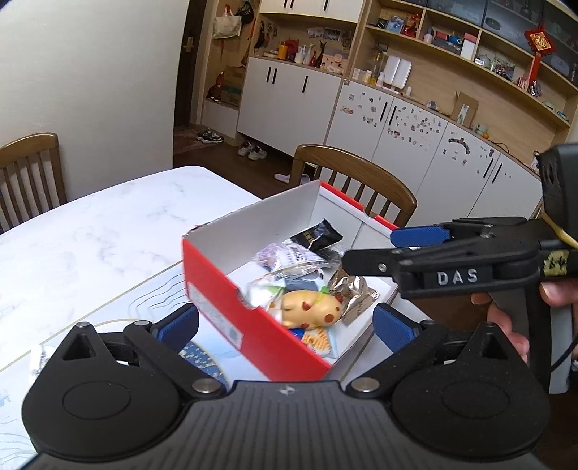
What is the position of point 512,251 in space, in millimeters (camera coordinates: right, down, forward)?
(110, 5, 98)

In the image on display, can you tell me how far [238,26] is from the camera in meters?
2.203

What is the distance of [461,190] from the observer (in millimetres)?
1524

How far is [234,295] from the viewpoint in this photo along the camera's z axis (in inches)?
10.03

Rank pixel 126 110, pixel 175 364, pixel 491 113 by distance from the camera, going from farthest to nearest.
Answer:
1. pixel 491 113
2. pixel 126 110
3. pixel 175 364

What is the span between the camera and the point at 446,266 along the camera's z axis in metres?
0.114

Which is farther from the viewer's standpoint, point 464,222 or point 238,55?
point 238,55

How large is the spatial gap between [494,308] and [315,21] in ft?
8.154

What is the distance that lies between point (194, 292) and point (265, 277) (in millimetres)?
95

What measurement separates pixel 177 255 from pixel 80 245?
0.604 feet

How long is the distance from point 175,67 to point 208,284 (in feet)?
3.899

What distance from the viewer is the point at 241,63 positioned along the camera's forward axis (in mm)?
2272

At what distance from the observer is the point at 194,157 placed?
2390 millimetres

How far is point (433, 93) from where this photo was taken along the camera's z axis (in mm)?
1611

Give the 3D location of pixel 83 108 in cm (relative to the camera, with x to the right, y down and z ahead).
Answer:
(-81.5, -53.1, 76.4)

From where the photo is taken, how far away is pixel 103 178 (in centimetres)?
102.3

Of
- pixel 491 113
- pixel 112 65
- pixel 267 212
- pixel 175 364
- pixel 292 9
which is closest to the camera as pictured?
pixel 175 364

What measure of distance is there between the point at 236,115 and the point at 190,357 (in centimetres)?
266.4

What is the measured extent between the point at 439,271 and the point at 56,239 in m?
0.545

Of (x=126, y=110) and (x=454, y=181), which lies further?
(x=454, y=181)

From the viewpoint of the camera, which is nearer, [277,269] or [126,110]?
[277,269]

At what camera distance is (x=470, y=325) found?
1.454 meters

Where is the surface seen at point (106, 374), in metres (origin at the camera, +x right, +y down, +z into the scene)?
(-0.048, 0.036, 0.053)
